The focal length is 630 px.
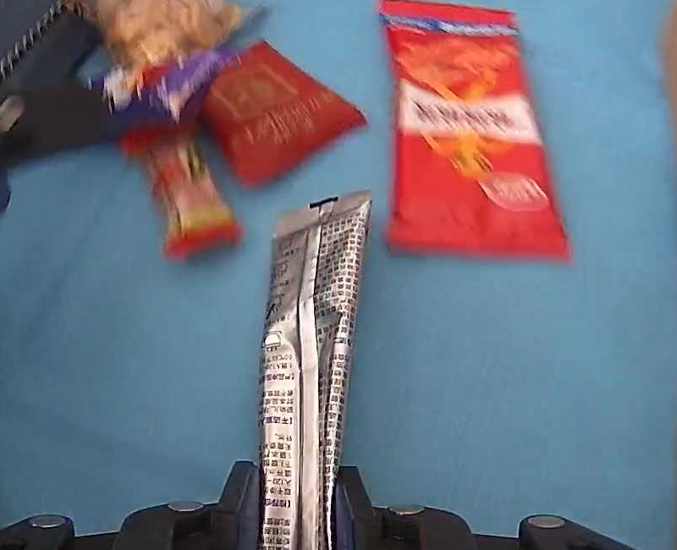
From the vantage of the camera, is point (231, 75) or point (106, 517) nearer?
point (106, 517)

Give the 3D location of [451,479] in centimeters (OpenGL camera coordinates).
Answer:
(2.6, -4.6, -13.9)

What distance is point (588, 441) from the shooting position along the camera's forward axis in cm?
14.5

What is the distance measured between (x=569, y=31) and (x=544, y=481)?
17.6 cm

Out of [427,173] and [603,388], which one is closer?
[603,388]

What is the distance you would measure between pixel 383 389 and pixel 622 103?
0.467 feet

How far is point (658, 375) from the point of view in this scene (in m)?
0.155

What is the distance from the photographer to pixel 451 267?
0.169 m

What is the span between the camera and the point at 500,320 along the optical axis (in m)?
0.162

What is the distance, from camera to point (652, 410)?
0.490ft

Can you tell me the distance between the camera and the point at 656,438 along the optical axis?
5.72 inches

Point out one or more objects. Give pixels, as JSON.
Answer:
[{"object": "silver stick pack", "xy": [304, 375]}, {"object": "red chip packet", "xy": [464, 128]}]

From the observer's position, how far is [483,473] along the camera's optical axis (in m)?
0.140

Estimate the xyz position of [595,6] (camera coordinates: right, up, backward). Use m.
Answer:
(0.111, 0.117, -0.240)

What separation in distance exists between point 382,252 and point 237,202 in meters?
0.045

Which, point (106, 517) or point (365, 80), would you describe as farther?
point (365, 80)

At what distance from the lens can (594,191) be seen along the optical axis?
0.610 feet

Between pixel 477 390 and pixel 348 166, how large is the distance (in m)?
0.077
